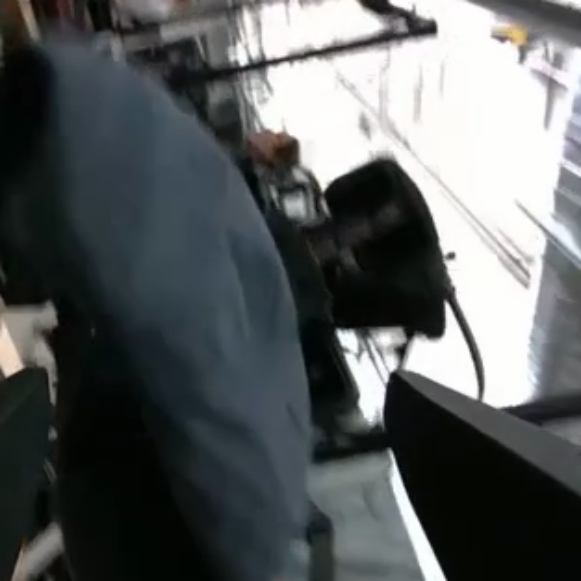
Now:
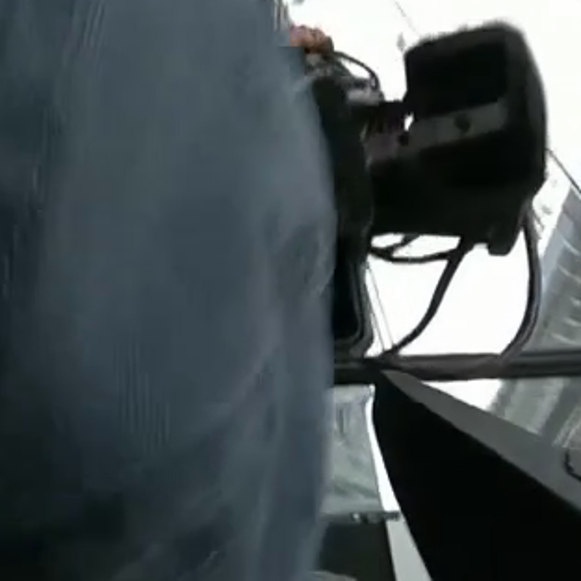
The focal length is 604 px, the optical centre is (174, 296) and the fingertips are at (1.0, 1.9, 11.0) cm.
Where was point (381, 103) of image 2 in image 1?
[317, 225]
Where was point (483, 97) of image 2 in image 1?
[380, 203]
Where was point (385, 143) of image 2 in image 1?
[326, 247]
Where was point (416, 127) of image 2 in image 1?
[344, 230]
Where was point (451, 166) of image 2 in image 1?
[375, 254]
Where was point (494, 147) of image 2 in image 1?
[398, 236]
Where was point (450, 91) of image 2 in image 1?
[358, 206]
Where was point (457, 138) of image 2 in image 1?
[371, 234]
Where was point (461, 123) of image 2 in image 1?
[371, 224]
